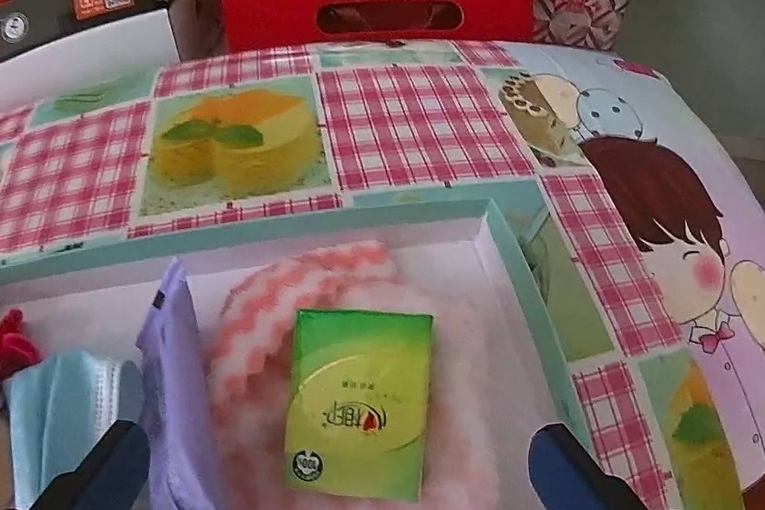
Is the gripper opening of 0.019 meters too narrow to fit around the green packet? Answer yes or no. yes
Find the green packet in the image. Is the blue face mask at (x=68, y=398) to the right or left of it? left
